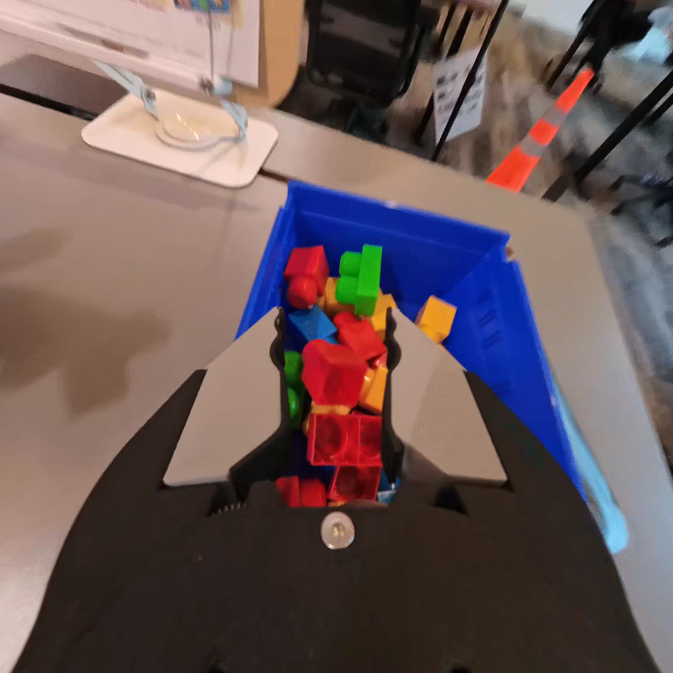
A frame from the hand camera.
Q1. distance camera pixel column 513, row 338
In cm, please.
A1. Measured from the camera, pixel column 513, row 338 is 22.7 cm away.

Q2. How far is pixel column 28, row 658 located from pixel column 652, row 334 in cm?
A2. The Euclidean distance from pixel column 28, row 658 to pixel column 652, row 334 measures 230.7 cm.

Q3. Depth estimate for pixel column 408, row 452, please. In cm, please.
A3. The distance from the camera to pixel column 408, row 452 is 6.8 cm.

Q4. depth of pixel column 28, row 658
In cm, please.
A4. The depth at pixel column 28, row 658 is 4.0 cm.

